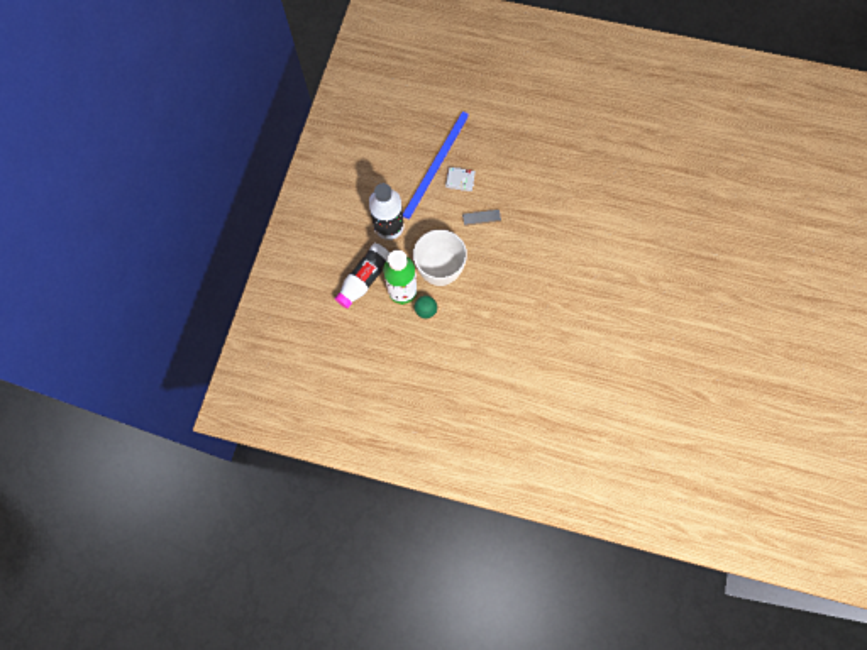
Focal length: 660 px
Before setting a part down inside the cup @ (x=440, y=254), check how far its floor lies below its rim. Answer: 2.3 inches
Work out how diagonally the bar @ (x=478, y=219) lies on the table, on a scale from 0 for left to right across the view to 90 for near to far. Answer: 7°
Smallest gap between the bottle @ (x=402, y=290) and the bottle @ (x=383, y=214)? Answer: 3.2 inches
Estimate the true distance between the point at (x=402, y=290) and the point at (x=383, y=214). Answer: 5.5 inches
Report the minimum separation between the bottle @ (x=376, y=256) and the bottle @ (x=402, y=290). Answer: 0.8 inches
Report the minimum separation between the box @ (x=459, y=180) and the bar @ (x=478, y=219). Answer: 1.9 inches
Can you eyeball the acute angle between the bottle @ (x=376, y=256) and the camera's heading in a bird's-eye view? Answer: 37°
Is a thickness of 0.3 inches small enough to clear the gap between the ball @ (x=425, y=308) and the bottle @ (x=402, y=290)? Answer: yes
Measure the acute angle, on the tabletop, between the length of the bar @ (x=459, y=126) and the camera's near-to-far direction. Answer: 29°
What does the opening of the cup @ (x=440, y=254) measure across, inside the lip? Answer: 3.5 inches
